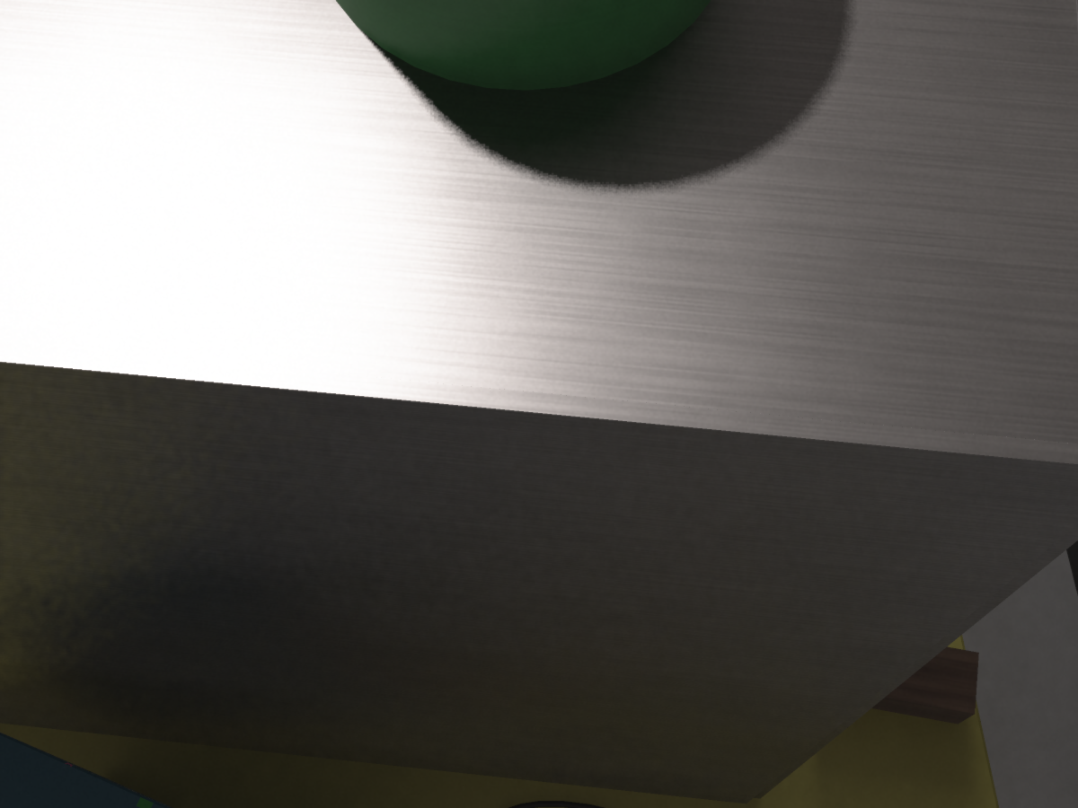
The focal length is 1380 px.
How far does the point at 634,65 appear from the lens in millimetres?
283

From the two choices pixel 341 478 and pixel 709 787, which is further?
pixel 709 787

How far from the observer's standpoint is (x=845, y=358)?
25.8 centimetres

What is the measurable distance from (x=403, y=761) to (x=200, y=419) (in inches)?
19.59

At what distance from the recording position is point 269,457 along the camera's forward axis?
11.58 inches

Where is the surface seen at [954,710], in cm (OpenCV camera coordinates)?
(22.1, 16.3, 73.5)

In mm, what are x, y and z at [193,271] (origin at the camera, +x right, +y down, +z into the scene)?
(-66, -25, 266)

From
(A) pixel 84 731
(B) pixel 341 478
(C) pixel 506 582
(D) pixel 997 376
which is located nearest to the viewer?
(D) pixel 997 376

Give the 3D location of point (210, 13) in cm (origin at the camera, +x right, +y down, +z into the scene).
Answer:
(-6.9, -8.1, 28.9)

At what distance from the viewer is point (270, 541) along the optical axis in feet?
1.170

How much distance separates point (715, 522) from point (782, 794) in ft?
1.618

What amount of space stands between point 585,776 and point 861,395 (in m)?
0.499

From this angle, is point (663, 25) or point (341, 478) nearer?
point (663, 25)

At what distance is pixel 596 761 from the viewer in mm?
662

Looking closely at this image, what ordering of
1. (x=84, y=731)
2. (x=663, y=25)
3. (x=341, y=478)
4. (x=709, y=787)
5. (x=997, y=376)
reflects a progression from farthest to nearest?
(x=84, y=731), (x=709, y=787), (x=341, y=478), (x=663, y=25), (x=997, y=376)

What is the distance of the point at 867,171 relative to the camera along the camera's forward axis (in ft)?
0.896

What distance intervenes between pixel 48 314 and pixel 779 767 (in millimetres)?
444

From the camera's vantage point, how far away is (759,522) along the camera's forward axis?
0.982 feet

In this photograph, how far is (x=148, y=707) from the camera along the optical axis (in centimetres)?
65.1

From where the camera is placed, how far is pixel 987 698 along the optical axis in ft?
4.750

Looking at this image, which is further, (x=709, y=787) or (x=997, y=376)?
(x=709, y=787)

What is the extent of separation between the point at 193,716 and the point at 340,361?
45.5cm

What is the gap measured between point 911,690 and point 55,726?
0.464m
